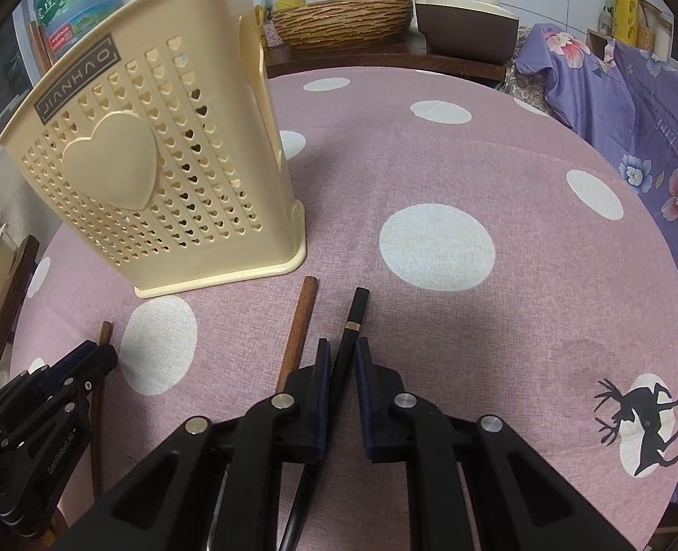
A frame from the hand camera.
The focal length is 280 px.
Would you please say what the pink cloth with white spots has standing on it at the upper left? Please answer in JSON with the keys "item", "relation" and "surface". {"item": "cream plastic holder with heart-shaped holes", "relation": "on", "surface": "pink spotted tablecloth"}
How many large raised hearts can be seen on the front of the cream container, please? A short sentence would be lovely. There is one large raised heart on the container.
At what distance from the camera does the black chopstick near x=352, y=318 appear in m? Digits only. 0.134
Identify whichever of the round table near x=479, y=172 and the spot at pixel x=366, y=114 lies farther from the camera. spot at pixel x=366, y=114
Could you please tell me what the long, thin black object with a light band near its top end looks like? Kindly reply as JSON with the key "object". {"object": "chopstick"}
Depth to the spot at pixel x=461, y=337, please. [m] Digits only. 0.126
